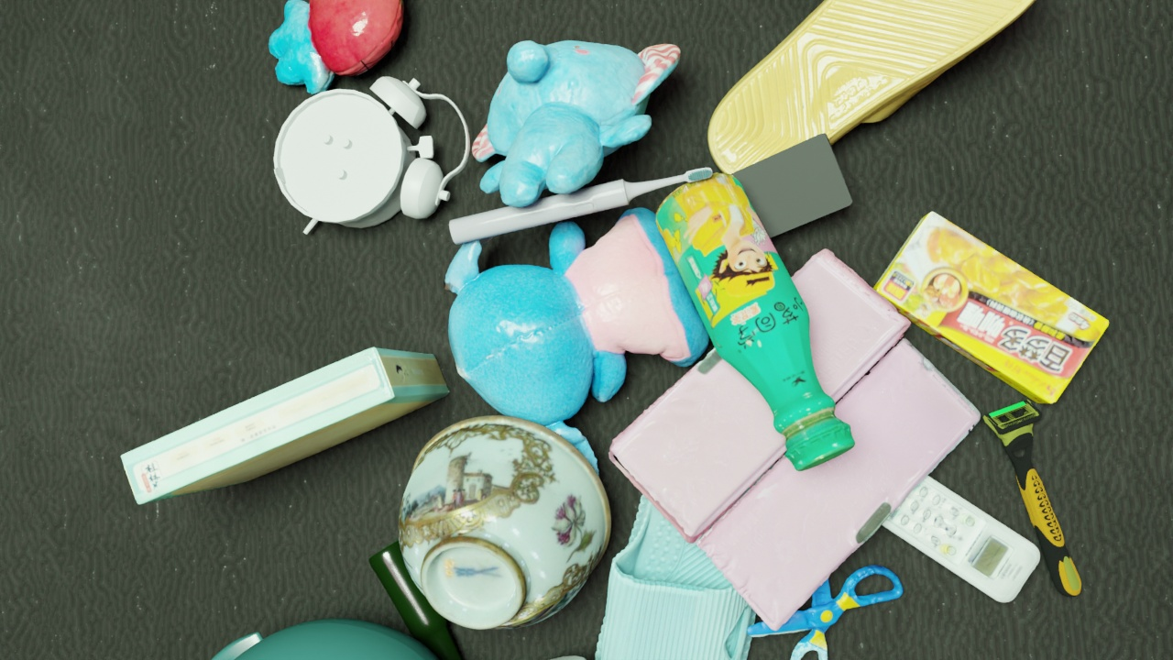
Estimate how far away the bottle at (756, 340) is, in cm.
57.9
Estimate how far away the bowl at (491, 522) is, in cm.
59.8
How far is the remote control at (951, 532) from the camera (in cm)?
62.6
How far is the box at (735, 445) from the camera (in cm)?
60.8
